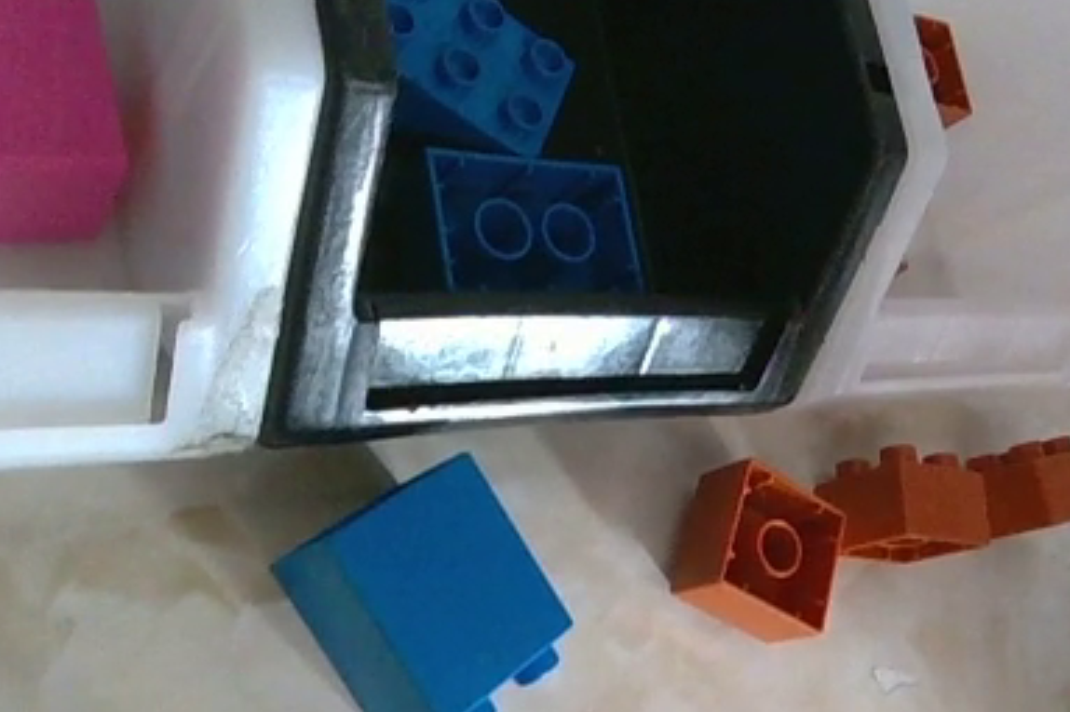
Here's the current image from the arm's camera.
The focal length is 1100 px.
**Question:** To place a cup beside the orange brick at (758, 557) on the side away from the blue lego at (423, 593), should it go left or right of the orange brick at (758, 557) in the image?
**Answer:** right

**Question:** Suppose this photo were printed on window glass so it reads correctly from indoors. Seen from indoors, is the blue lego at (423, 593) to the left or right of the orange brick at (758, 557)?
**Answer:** left

